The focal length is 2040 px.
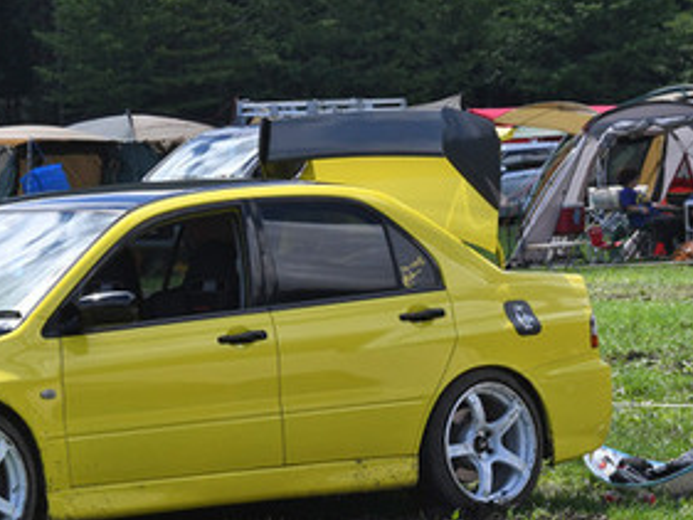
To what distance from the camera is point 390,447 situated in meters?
8.65

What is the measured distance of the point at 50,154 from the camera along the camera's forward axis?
38689 millimetres

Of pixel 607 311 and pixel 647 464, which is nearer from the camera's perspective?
pixel 647 464

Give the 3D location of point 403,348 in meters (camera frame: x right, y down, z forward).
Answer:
(0.24, 0.38, 8.70)

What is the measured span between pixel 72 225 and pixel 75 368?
90 centimetres

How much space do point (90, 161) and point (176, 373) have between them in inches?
1247

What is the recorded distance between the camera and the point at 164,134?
4221 cm

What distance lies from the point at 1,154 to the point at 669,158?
40.7ft

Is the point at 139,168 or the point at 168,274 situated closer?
the point at 168,274

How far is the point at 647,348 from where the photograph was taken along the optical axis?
50.8 ft

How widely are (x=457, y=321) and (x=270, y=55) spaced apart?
68.0m

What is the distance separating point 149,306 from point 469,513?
1.65 meters

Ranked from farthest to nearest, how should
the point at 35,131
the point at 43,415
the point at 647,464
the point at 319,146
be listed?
the point at 35,131 > the point at 319,146 > the point at 647,464 > the point at 43,415

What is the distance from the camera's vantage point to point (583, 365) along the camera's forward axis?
363 inches

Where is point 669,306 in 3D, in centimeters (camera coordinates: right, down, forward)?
(305, 45, 1951)

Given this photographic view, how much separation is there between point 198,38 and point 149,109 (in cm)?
335

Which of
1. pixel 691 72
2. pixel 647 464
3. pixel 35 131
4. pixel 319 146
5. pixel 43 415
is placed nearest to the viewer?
pixel 43 415

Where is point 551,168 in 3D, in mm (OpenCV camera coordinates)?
(3157, -1409, 31770)

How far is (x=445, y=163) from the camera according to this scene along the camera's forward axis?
18.2 metres

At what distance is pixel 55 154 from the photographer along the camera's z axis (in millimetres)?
38911

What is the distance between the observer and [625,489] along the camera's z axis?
30.2 ft

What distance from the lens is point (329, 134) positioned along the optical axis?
18808mm
